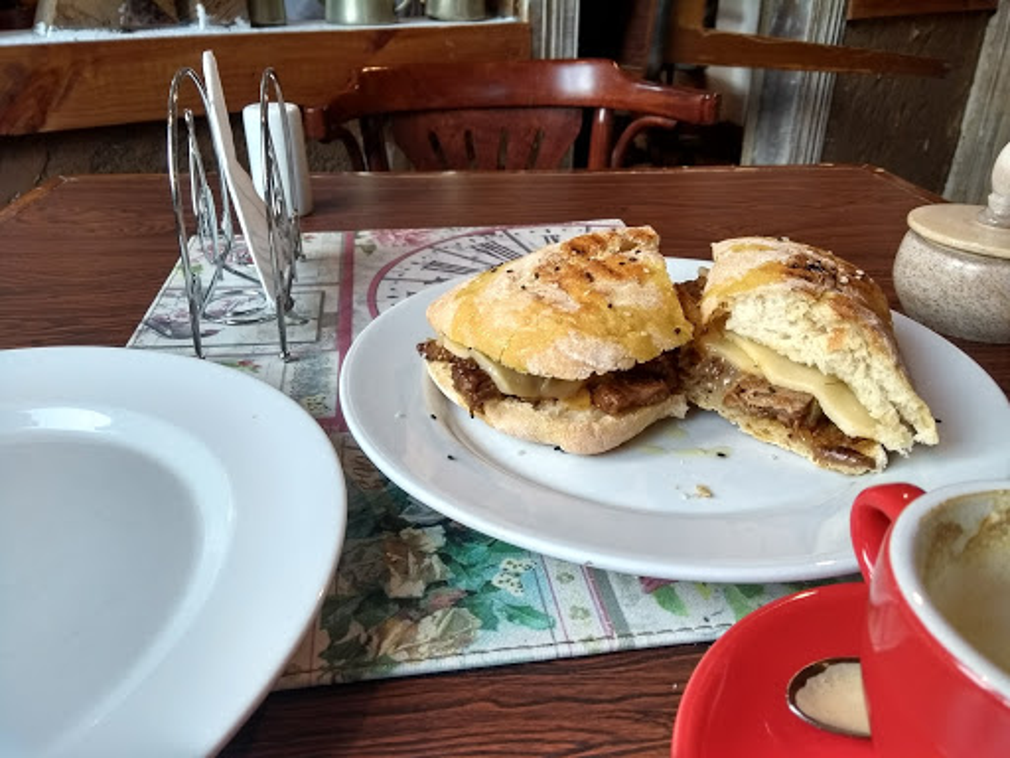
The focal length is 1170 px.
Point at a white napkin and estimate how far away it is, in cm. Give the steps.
Location: (239, 178)
Edges: (204, 52), (275, 299)
Size in pixels = √((275 - 204)² + (299 - 52)²) = 257 px
Real size ≈ 11.3 cm
Depth = focal length × real size / size in pixels = 1170 × 11.3 / 257 = 51.4 cm
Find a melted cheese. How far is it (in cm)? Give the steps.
Location: (799, 381)
Edges: (717, 338), (874, 425)
Size in pixels = √((874 - 717)² + (425 - 338)²) = 179 px
Real size ≈ 7.1 cm
Depth = focal length × real size / size in pixels = 1170 × 7.1 / 179 = 46.4 cm
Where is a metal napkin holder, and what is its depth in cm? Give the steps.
Location: (223, 226)
Edges: (190, 68), (285, 360)
Size in pixels = √((285 - 190)² + (360 - 68)²) = 307 px
Real size ≈ 15.0 cm
Depth = focal length × real size / size in pixels = 1170 × 15.0 / 307 = 57.2 cm
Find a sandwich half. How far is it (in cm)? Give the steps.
Location: (565, 342)
Edges: (427, 364), (689, 322)
Size in pixels = √((689 - 427)² + (364 - 322)²) = 265 px
Real size ≈ 10.4 cm
Depth = focal length × real size / size in pixels = 1170 × 10.4 / 265 = 45.9 cm
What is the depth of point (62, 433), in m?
0.432
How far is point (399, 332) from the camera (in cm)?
50.2
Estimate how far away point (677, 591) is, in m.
0.377
